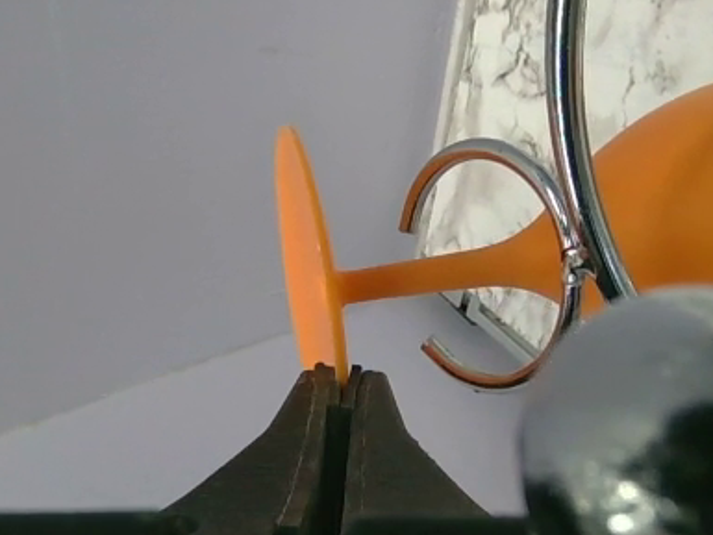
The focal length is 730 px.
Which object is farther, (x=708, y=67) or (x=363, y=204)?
(x=363, y=204)

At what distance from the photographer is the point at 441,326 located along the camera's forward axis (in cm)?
56.6

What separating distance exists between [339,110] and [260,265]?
0.383 ft

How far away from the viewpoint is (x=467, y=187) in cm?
49.2

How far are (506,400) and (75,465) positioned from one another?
28.4cm

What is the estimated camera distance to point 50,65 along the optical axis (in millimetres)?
352

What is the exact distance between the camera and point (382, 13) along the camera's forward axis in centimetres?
44.4

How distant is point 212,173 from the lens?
1.432ft

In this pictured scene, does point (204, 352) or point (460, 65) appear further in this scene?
point (204, 352)

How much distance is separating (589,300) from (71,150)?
312 mm

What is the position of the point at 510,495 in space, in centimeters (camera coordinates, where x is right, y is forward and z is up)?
(9.5, 44.2, -14.1)

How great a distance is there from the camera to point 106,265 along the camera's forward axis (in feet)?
1.40

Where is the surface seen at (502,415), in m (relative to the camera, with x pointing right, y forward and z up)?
(0.101, 0.495, -0.102)

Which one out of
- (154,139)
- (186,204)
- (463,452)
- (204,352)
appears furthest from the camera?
(204,352)

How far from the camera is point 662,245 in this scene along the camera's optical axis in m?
0.14

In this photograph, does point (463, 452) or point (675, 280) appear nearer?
point (675, 280)

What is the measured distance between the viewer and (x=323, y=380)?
136 mm

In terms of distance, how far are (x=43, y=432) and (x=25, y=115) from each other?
0.20 meters

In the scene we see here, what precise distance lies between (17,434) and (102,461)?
58mm

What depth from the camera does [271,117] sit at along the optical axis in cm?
44.0

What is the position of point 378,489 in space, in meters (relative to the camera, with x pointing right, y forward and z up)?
(0.003, 0.085, -0.026)

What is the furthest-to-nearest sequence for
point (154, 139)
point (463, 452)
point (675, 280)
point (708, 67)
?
point (463, 452)
point (154, 139)
point (708, 67)
point (675, 280)

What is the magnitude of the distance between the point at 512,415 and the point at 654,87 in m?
0.24
